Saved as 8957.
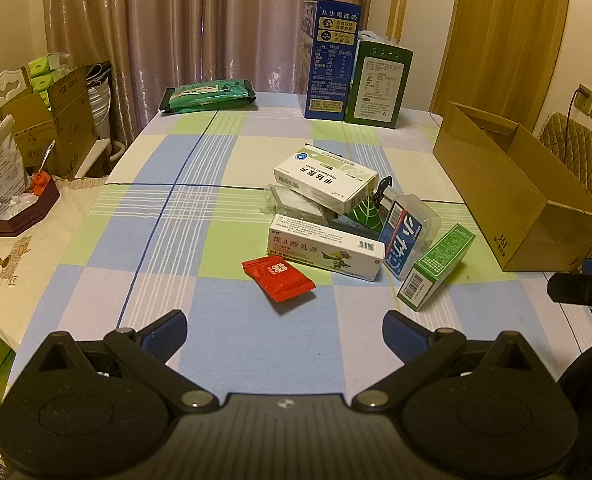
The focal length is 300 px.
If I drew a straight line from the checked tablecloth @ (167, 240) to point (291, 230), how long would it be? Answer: 6.1 inches or so.
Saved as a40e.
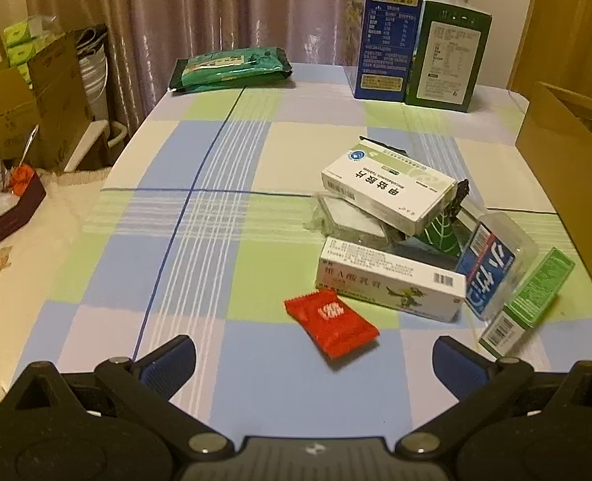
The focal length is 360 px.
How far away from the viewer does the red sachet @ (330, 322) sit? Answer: 10.8 inches, roughly.
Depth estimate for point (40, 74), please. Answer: Somewhere near 31.8 inches.
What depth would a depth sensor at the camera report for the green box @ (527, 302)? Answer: About 9.6 inches from the camera.
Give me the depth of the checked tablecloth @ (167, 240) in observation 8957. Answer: About 13.6 inches from the camera.
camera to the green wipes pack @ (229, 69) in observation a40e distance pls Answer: I'd say 23.5 inches.
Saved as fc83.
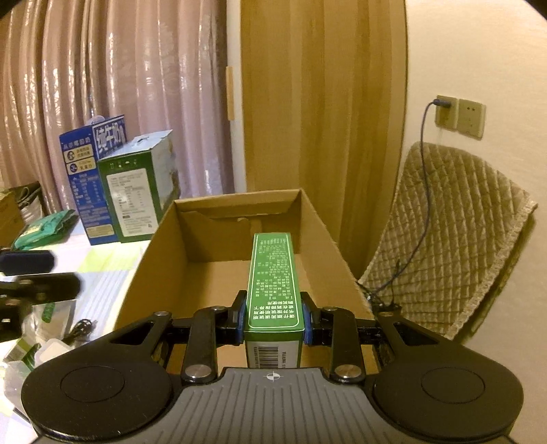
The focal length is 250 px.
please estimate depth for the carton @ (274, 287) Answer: About 5.0 inches from the camera.
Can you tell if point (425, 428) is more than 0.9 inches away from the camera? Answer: Yes.
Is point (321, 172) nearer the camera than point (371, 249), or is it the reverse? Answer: The nearer one is point (321, 172).
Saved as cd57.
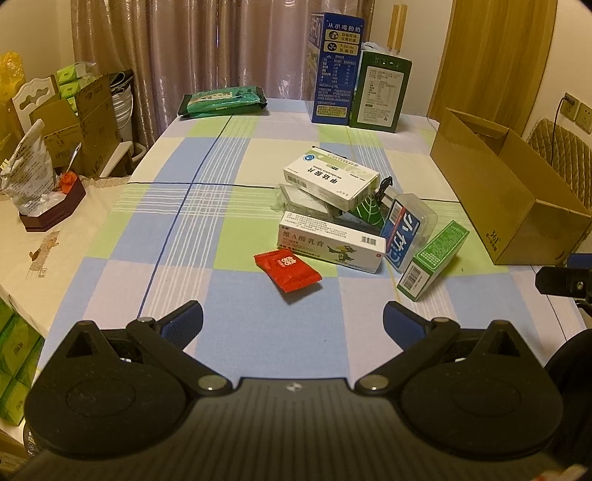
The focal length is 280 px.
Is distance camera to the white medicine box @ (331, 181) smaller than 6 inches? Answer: No.
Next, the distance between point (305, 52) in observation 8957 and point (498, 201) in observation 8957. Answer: approx 20.7 inches
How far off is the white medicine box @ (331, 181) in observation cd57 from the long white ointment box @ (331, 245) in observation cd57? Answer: approx 3.7 inches
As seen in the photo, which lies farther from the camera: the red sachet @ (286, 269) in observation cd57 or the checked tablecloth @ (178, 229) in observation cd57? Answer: The checked tablecloth lies farther out.
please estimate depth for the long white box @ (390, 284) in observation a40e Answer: Roughly 11.4 inches from the viewpoint.
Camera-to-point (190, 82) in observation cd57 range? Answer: The camera is 53.0 inches from point (190, 82) in observation cd57.
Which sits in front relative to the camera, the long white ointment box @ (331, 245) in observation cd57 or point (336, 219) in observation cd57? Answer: Looks like the long white ointment box @ (331, 245) in observation cd57.
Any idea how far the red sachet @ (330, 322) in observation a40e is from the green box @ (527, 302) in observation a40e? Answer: Close to 6.3 inches.
